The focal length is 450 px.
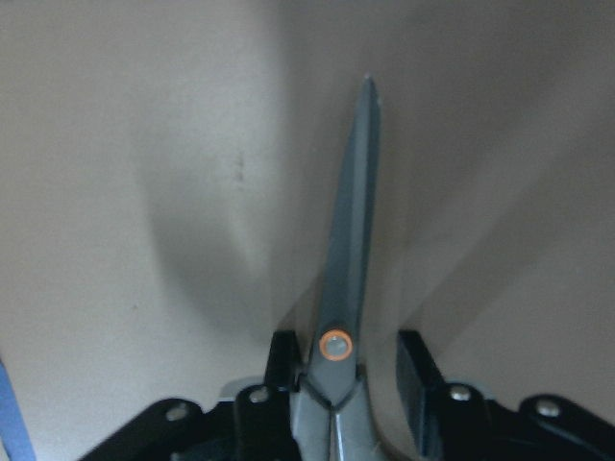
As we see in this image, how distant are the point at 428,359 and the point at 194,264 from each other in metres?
0.08

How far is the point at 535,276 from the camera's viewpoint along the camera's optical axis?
14.6cm

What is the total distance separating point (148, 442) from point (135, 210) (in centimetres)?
7.1

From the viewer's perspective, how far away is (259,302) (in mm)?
149

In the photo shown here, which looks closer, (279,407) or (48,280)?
(279,407)

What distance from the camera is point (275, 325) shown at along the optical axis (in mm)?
153

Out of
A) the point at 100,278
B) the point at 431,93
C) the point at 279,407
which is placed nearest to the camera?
the point at 279,407

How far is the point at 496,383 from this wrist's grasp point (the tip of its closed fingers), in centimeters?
5.6

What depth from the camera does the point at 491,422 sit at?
0.10 meters

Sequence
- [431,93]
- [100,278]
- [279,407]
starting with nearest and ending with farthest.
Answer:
[279,407] < [431,93] < [100,278]

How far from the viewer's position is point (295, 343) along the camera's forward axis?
0.15 m

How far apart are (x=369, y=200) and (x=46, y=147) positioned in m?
0.10

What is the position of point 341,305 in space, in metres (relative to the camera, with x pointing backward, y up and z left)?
(-0.138, -0.023, -0.008)

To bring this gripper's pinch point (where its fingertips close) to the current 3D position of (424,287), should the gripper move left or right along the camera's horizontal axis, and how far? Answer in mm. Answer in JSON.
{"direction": "right", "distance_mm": 24}

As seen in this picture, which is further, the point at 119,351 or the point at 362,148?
the point at 119,351

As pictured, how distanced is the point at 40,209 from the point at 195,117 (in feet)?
0.19

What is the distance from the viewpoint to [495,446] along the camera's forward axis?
0.268 feet

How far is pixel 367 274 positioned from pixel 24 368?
0.13 metres

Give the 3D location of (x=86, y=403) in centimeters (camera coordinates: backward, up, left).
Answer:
(-16.5, -6.4, 8.4)

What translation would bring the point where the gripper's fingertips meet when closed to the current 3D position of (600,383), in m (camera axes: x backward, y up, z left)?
(-0.002, -0.017, -0.091)

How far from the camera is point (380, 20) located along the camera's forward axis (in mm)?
119

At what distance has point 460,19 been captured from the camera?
0.12 meters

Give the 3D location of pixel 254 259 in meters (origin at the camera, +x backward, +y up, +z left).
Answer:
(-0.144, -0.010, 0.019)

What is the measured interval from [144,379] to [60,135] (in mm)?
88

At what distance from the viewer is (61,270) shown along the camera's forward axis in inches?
5.74

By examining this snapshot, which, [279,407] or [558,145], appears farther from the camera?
[558,145]

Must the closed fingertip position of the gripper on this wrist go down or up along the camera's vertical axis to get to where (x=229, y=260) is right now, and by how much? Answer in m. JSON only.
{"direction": "up", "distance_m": 0.029}
